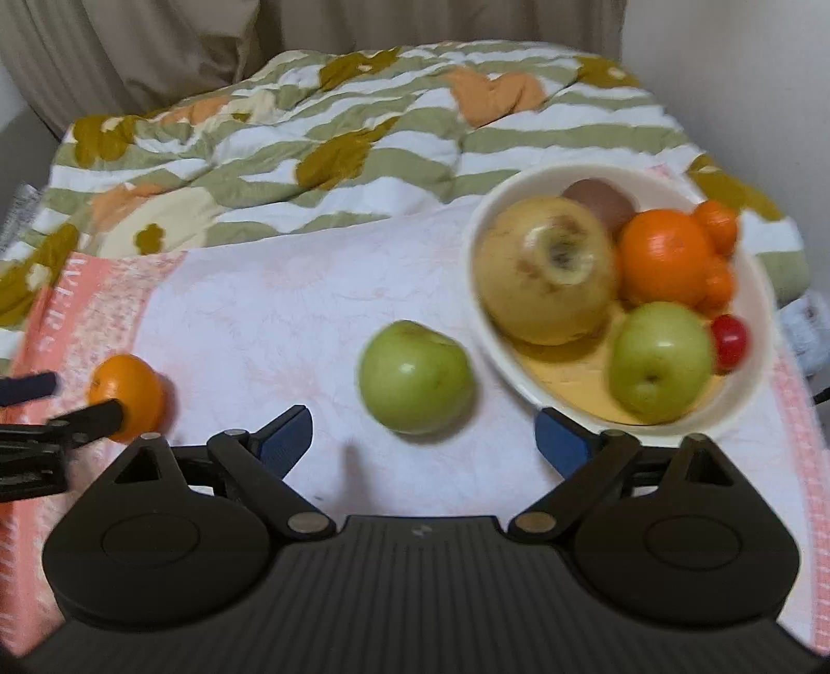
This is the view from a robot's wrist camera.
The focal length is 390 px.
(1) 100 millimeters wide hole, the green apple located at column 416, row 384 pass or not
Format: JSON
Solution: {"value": true}
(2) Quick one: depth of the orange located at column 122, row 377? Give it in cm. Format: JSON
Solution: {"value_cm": 18.0}
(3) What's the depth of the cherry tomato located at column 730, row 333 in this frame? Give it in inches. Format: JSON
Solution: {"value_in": 6.4}
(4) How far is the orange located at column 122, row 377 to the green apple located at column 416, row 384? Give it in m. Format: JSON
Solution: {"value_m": 0.179}
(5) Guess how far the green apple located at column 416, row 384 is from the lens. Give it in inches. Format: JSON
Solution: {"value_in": 6.3}
